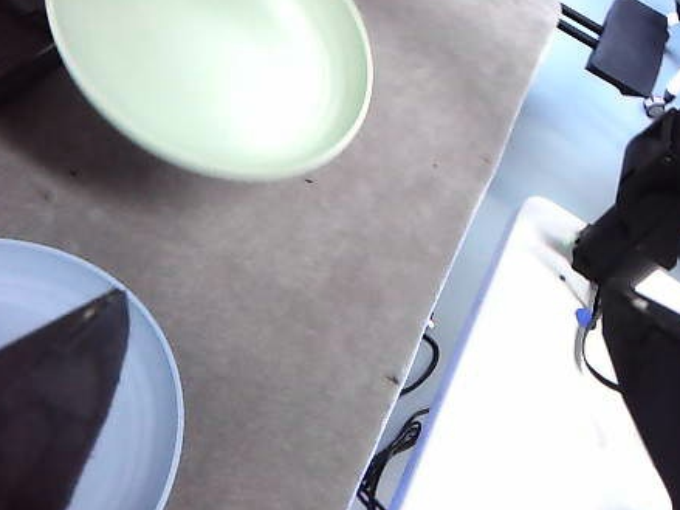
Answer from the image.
From the hand's current position, the green plate at pixel x=222, y=56 is to the left.
